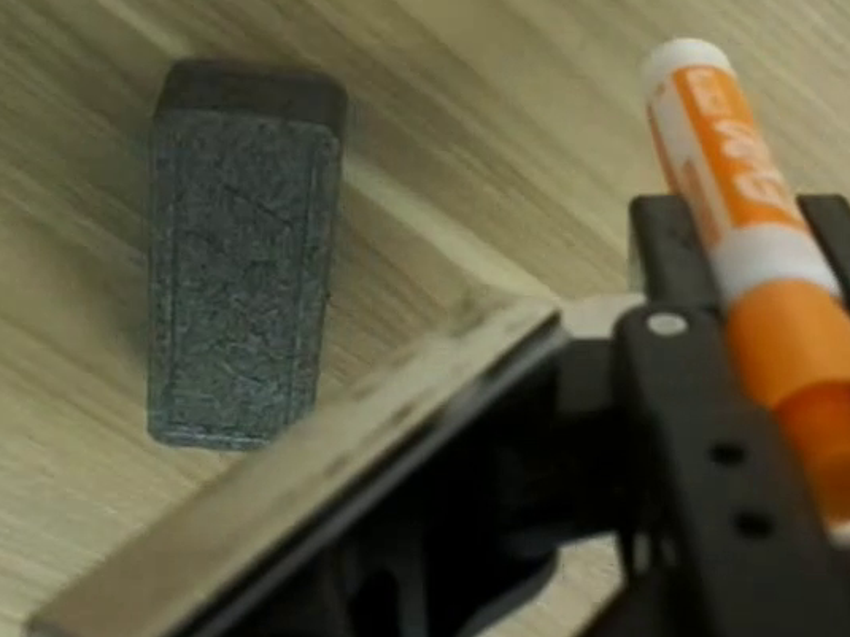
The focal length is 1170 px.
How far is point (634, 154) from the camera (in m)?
0.360
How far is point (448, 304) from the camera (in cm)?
38.6
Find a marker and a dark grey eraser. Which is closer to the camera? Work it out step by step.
Marker: at (807, 366), depth ≈ 12.4 cm
Dark grey eraser: at (250, 119), depth ≈ 31.4 cm
Depths: 12.4 < 31.4
Closer to the camera: marker
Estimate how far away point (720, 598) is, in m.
0.080
